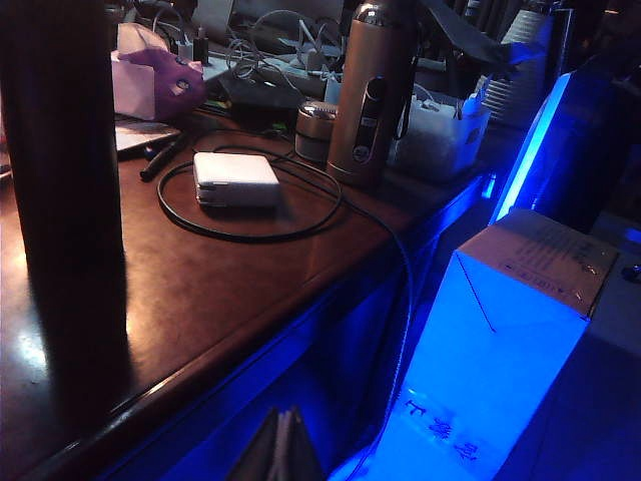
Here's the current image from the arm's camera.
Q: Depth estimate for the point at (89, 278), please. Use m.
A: 0.323 metres.
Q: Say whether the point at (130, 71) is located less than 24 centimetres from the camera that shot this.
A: No.
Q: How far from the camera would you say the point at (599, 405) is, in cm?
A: 138.2 centimetres.
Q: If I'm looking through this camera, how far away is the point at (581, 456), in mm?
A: 1197 millimetres.
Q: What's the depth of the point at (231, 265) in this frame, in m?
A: 0.366 metres.
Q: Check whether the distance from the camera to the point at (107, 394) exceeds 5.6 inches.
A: Yes.
